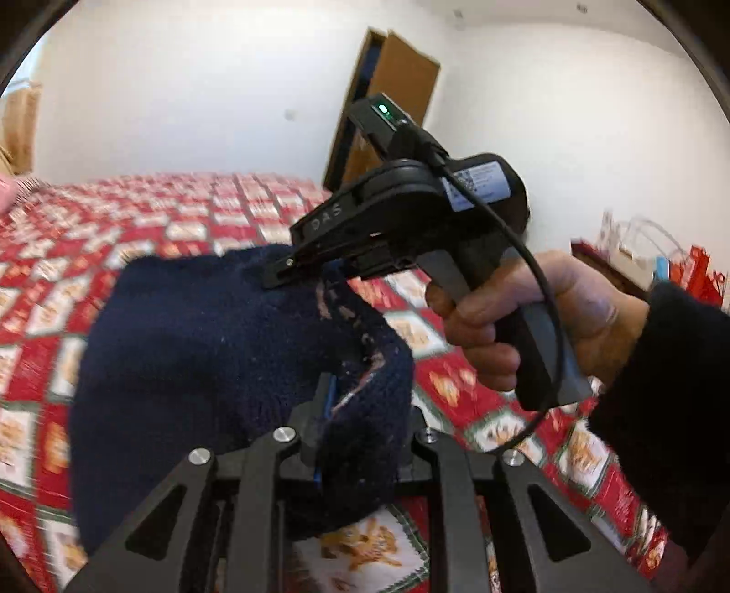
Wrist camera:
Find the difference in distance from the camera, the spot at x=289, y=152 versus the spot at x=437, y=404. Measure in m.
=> Roughly 1.685 meters
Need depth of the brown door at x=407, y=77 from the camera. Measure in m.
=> Roughly 1.809 meters
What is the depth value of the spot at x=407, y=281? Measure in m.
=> Roughly 0.512 meters
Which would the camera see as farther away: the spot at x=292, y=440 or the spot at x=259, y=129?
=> The spot at x=259, y=129
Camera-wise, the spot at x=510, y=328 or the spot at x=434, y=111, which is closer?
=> The spot at x=510, y=328
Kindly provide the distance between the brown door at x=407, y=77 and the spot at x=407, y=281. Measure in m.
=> Roughly 2.428 meters
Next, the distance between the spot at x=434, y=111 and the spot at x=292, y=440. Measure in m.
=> Roughly 3.028 meters
